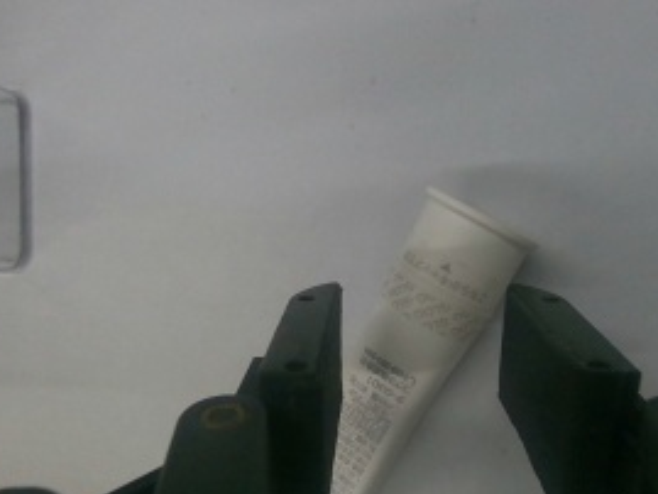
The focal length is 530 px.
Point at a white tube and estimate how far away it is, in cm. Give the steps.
Pixel: (463, 255)
Edges: (348, 356), (429, 403)
Size in pixels = sqrt((429 - 348)^2 + (403 - 356)^2) = 94 px
Physical size ≈ 2.0 cm
Distance = focal length * physical size / size in pixels = 530 * 2.0 / 94 = 11.3 cm
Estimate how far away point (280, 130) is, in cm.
14.4
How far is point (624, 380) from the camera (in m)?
0.066
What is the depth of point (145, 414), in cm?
16.5
